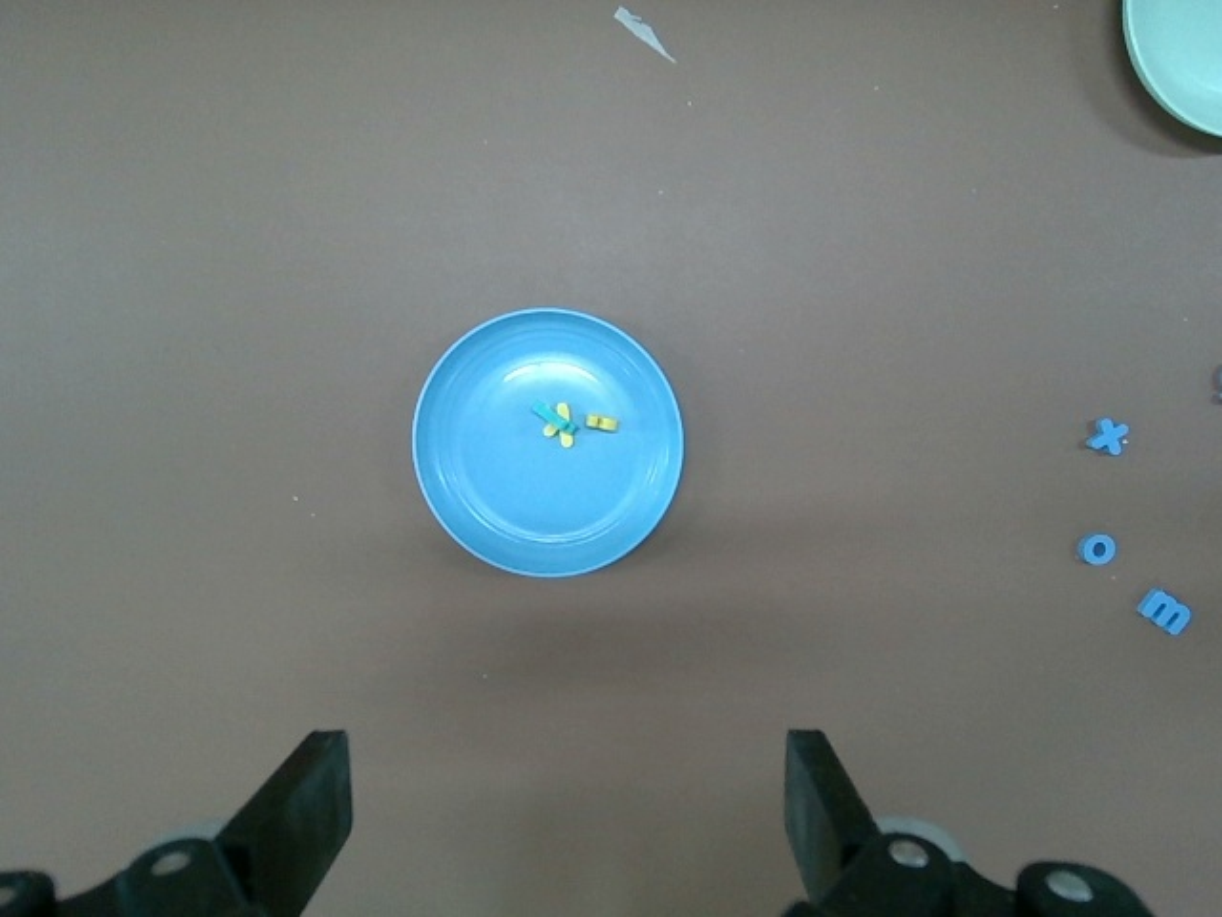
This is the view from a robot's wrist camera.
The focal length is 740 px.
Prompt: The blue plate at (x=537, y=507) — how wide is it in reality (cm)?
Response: 19.6 centimetres

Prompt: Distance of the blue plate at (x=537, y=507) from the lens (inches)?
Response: 22.1 inches

